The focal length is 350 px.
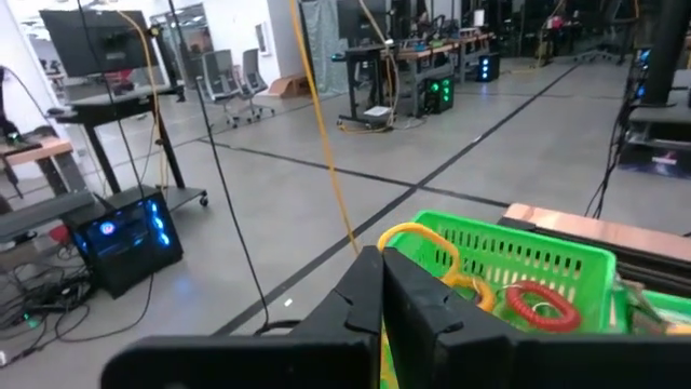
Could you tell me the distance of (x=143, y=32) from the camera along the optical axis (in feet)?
7.10

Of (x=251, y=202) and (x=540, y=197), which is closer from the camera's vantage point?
(x=540, y=197)

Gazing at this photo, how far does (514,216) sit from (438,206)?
180.7 centimetres

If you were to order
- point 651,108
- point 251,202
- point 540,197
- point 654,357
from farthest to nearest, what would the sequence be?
point 251,202 → point 540,197 → point 651,108 → point 654,357

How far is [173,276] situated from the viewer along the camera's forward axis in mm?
2059

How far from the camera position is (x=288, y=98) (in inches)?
242.75

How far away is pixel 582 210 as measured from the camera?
2248 mm

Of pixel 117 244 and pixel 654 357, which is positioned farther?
pixel 117 244

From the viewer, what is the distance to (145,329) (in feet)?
5.55

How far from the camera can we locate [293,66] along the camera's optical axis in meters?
6.00

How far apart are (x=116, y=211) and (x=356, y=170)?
191.1 cm

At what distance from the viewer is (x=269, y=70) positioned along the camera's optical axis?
5804 mm

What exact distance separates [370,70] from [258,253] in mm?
3005

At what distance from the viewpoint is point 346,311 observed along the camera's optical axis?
0.215ft

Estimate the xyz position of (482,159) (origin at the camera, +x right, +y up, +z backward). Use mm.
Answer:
(1196, 347, -3120)

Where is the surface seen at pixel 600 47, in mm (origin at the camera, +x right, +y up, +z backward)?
(4352, 2603, -5957)

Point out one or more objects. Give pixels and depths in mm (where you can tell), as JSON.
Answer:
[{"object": "green bin", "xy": [540, 259], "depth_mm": 274}, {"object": "yellow band", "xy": [432, 247]}, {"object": "red ring", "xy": [540, 306]}]

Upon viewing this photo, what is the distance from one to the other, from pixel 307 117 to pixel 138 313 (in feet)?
12.48
